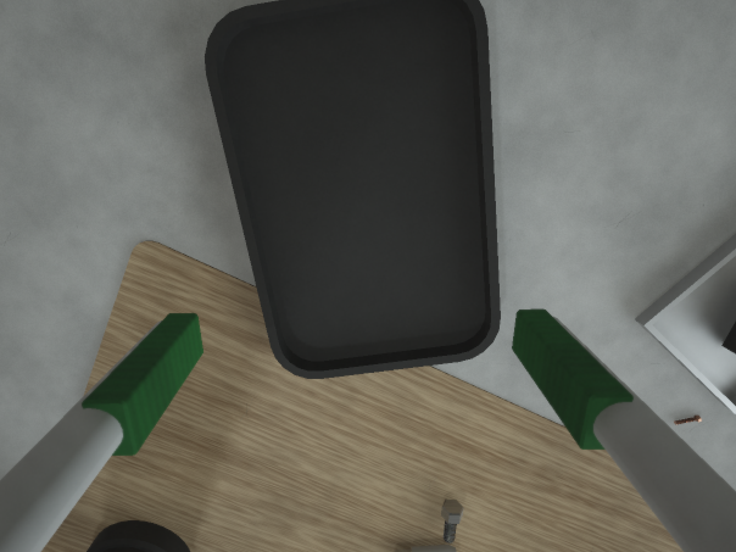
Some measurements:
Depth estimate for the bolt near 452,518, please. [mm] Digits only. 341
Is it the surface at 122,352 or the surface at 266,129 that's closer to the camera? surface at 266,129
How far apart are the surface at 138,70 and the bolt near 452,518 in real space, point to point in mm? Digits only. 389
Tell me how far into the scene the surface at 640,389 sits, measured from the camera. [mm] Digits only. 324
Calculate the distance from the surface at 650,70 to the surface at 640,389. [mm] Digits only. 223
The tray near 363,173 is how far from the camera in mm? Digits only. 266
